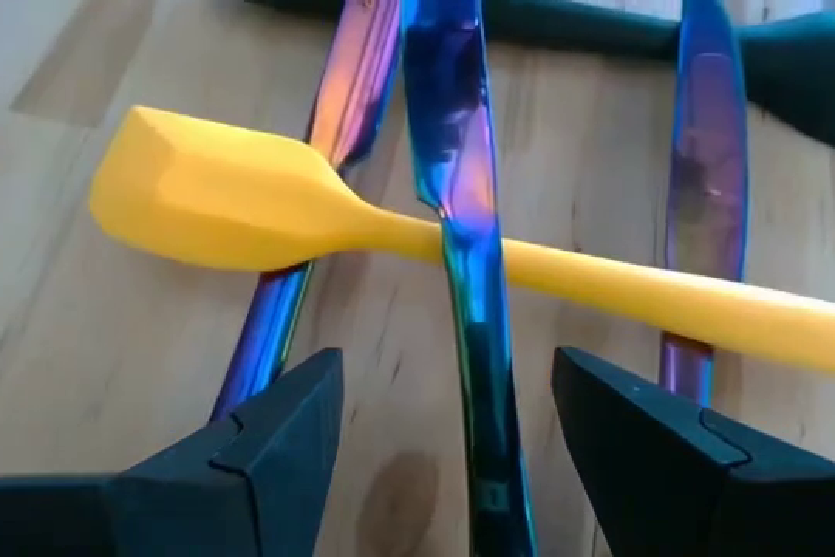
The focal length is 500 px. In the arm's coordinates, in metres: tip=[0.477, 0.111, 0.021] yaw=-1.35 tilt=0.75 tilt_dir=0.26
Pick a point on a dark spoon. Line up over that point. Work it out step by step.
Dark spoon: at (817, 54)
Spot straight below the gripper: (456, 363)
Offset right in the image ~ 0.114 m
Offset up in the image ~ 0.098 m
Image right, in the arm's axes = (cos(yaw), sin(yaw)) = (cos(-1.35), sin(-1.35)) = (0.219, -0.976)
Image up, in the arm's axes = (-sin(yaw), cos(yaw)) = (0.976, 0.219)
Move = offset right * image right + offset up * image up = 0.114 * (0.219, -0.976) + 0.098 * (0.976, 0.219) = (0.121, -0.090) m
Goal = tip + move = (0.477, 0.111) + (0.121, -0.090) = (0.598, 0.021) m
Distance to move = sqrt(0.121**2 + (-0.090)**2) = 0.151 m
Lined up before moving (within 0.02 m)? 0.151 >= 0.02, so no
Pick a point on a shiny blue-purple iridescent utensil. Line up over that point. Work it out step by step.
Shiny blue-purple iridescent utensil: at (710, 167)
Spot straight below the gripper: (456, 363)
Offset right in the image ~ 0.072 m
Offset up in the image ~ 0.056 m
Image right, in the arm's axes = (cos(yaw), sin(yaw)) = (cos(-1.35), sin(-1.35)) = (0.219, -0.976)
Image up, in the arm's axes = (-sin(yaw), cos(yaw)) = (0.976, 0.219)
Move = offset right * image right + offset up * image up = 0.072 * (0.219, -0.976) + 0.056 * (0.976, 0.219) = (0.070, -0.058) m
Goal = tip + move = (0.477, 0.111) + (0.070, -0.058) = (0.547, 0.053) m
Distance to move = sqrt(0.070**2 + (-0.058)**2) = 0.091 m
Lined up before moving (within 0.02 m)? 0.091 >= 0.02, so no
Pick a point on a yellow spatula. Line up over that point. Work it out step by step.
Yellow spatula: at (218, 194)
Spot straight below the gripper: (456, 363)
Offset right in the image ~ -0.057 m
Offset up in the image ~ 0.039 m
Image right, in the arm's axes = (cos(yaw), sin(yaw)) = (cos(-1.35), sin(-1.35)) = (0.219, -0.976)
Image up, in the arm's axes = (-sin(yaw), cos(yaw)) = (0.976, 0.219)
Move = offset right * image right + offset up * image up = -0.057 * (0.219, -0.976) + 0.039 * (0.976, 0.219) = (0.026, 0.064) m
Goal = tip + move = (0.477, 0.111) + (0.026, 0.064) = (0.503, 0.175) m
Distance to move = sqrt(0.026**2 + 0.064**2) = 0.069 m
Lined up before moving (within 0.02 m)? 0.069 >= 0.02, so no
